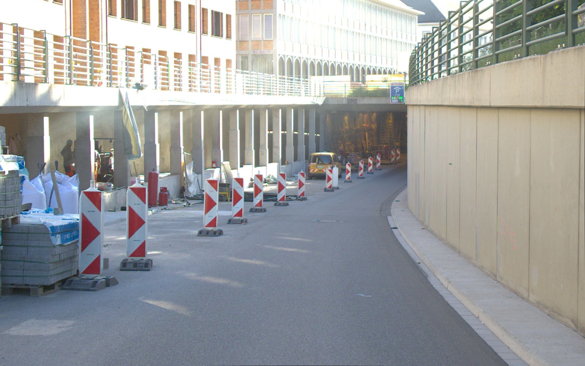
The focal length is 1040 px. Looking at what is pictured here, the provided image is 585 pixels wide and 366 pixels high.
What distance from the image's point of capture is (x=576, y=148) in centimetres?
907

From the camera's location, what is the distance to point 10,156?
37.6ft

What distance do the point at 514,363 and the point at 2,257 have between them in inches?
227

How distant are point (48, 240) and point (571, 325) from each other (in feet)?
19.4

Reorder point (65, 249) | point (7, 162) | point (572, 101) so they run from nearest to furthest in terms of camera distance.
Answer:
point (572, 101)
point (7, 162)
point (65, 249)

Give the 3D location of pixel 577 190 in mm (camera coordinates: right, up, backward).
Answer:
(2491, -97, -9063)

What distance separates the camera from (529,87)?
35.1 ft

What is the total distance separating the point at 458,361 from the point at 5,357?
11.7 ft

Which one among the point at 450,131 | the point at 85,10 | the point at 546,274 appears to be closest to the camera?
the point at 546,274

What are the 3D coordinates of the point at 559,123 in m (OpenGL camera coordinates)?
(2.50, 0.52, -9.72)

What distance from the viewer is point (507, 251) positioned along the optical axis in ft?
41.2

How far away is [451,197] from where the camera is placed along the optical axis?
19475mm

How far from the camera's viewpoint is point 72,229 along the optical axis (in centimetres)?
1258

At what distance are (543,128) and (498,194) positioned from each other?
3018mm

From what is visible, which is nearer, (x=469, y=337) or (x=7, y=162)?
(x=469, y=337)

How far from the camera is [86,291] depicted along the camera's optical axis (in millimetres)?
12386

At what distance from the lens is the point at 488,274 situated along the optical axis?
45.4 ft

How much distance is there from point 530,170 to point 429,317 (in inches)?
76.3

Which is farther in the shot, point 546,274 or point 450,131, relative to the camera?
point 450,131

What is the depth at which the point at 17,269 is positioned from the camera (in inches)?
461

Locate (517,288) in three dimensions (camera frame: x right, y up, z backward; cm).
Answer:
(259, -124, -1192)

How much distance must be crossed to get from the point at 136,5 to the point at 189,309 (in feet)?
197
